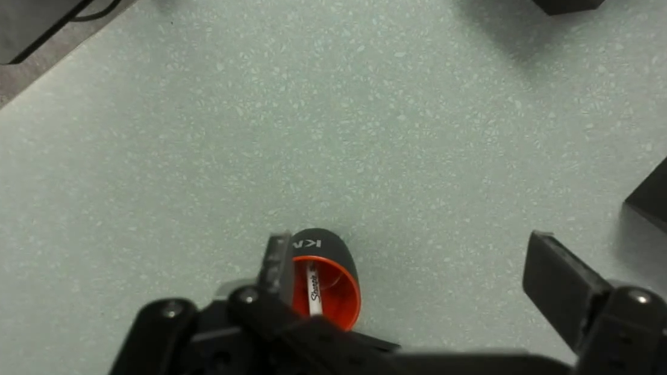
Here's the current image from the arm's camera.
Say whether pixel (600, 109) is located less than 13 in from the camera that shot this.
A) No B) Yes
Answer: A
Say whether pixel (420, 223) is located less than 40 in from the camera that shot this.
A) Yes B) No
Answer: A
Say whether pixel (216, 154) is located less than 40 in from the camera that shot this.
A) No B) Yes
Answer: B
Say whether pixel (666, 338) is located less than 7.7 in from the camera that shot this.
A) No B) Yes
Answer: B
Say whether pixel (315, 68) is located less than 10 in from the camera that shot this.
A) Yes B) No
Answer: B
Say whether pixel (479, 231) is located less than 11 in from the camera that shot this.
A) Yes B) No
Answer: B
